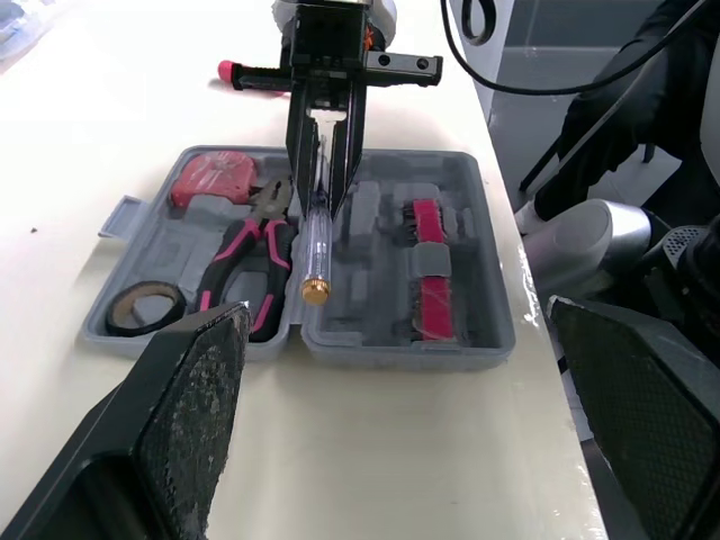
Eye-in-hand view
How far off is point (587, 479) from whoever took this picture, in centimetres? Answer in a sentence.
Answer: The distance from the camera to point (587, 479) is 21.5 cm.
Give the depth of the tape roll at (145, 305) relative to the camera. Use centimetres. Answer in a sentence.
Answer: The depth of the tape roll at (145, 305) is 26.6 cm.
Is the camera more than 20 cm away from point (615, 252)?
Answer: yep
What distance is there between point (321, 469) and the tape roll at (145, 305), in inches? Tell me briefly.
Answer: Straight-line distance, point (321, 469) to the tape roll at (145, 305): 5.7 in.
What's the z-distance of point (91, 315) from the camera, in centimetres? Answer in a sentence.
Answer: Looking through the camera, point (91, 315) is about 26.0 cm away.
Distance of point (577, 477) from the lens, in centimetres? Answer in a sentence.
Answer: Point (577, 477) sits 21.6 cm from the camera.
